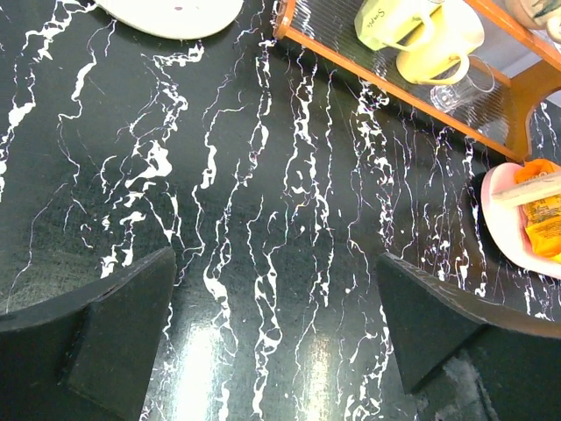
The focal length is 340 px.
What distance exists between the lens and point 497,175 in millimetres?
549

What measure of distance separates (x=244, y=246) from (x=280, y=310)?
0.078m

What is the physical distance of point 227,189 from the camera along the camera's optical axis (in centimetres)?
37.3

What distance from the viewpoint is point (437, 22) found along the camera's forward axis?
0.449m

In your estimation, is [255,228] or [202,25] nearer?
[255,228]

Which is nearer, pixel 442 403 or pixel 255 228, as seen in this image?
pixel 442 403

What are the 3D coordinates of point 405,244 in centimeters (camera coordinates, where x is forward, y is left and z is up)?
(46.1, -16.7, -4.1)

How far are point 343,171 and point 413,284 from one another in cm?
34.8

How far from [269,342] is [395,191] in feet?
0.893

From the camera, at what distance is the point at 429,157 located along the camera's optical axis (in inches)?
20.98

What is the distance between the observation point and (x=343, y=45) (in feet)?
1.684

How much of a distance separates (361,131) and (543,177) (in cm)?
25.6

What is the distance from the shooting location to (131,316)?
10.1cm

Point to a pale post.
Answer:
(526,189)

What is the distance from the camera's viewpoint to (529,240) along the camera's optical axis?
53.2 centimetres

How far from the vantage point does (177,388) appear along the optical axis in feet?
0.986

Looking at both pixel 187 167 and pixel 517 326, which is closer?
pixel 517 326

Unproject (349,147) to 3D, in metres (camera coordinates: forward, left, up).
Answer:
(0.466, -0.092, 0.090)
